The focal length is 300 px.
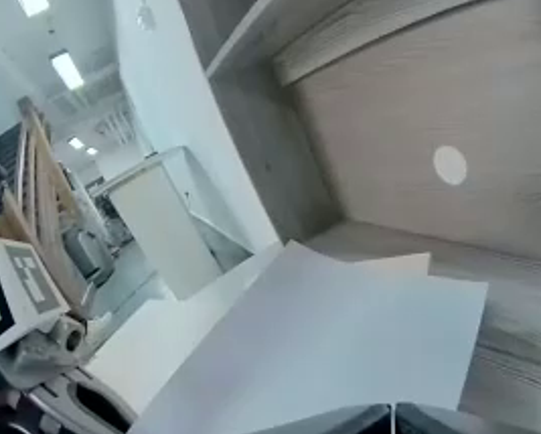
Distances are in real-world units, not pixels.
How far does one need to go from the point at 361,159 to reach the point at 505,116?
257 mm

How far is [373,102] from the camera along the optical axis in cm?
39.1

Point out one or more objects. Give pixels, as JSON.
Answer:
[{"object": "sheet", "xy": [315, 337]}]

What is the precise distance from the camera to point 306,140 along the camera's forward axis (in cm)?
58.1

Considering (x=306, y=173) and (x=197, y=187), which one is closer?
(x=306, y=173)

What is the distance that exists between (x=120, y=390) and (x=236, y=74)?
515 mm

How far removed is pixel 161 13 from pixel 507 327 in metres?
1.470

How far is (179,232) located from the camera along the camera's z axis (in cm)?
162.3

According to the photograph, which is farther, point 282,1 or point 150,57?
point 150,57

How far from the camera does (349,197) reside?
56.1 centimetres

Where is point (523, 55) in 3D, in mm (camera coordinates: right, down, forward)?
(199, -151, 188)

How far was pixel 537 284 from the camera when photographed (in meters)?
0.219

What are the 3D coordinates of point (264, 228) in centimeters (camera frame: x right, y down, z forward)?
(-2.5, 4.4, 127.5)

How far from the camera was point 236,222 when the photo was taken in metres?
1.708

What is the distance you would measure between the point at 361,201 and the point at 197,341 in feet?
1.146

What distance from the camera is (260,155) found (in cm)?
56.4

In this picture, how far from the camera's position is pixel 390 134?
391 mm

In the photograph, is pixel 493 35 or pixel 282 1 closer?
pixel 493 35
